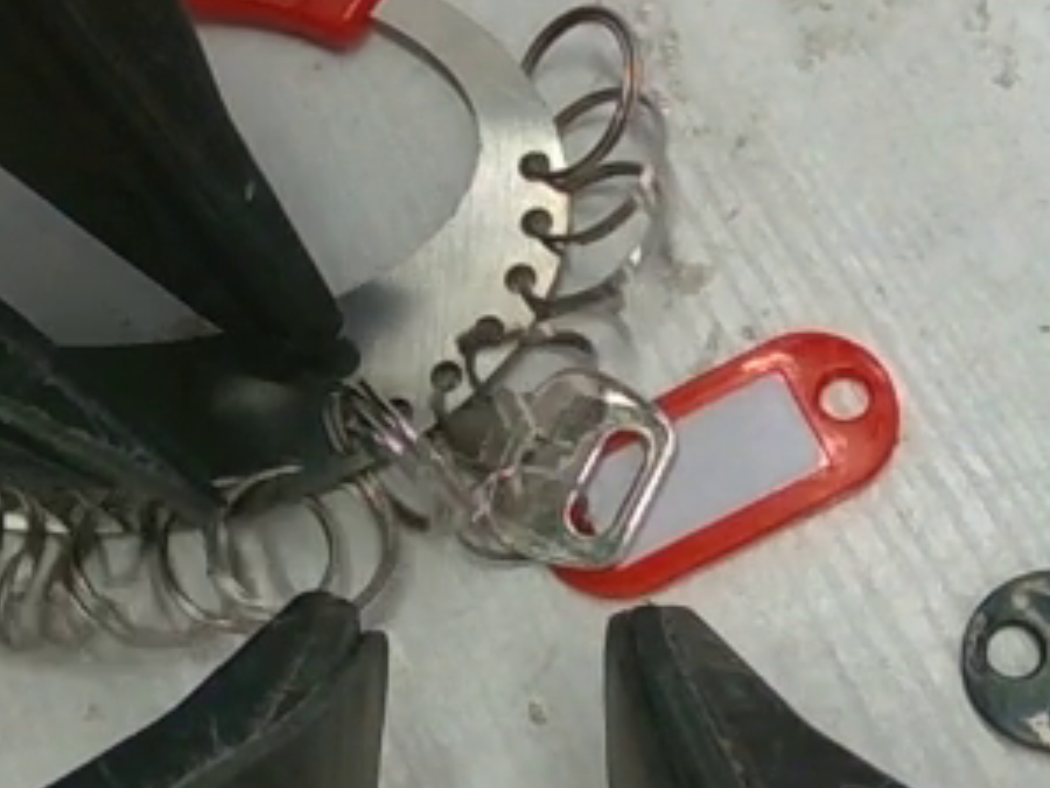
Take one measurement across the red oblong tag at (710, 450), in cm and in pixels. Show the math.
True span ~ 2.2 cm
Edge pixels: (678, 386), (755, 539)
Span in pixels = sqrt((755 - 678)**2 + (539 - 386)**2) = 171 px
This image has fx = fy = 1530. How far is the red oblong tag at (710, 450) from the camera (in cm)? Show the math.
Depth = focal length * true span / span in pixels = 1530 * 2.2 / 171 = 19.7 cm
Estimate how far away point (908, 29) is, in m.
0.203
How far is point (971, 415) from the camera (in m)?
0.191
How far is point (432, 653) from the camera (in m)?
0.197
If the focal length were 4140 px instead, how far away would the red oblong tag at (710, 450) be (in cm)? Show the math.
Depth = focal length * true span / span in pixels = 4140 * 2.2 / 171 = 53.3 cm
